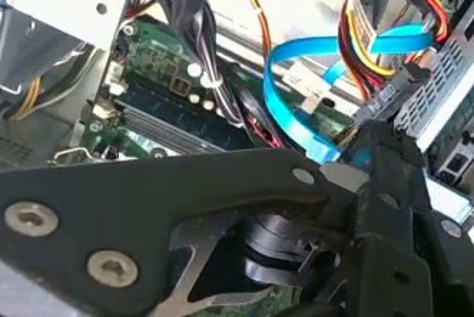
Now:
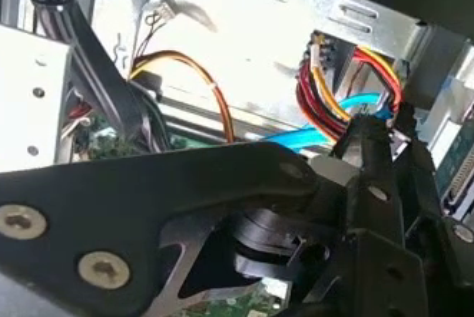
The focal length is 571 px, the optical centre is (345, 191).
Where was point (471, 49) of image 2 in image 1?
out of view
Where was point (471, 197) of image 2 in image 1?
out of view
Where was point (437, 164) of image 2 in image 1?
out of view
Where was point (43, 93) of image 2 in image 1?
out of view
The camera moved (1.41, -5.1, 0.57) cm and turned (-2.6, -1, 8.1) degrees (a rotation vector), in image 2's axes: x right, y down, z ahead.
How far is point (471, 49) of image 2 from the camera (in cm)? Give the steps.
In image 1: out of view, so can't triangulate
Depth ≈ 14.9 cm
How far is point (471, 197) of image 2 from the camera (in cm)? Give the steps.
In image 1: out of view, so can't triangulate
Depth ≈ 19.6 cm
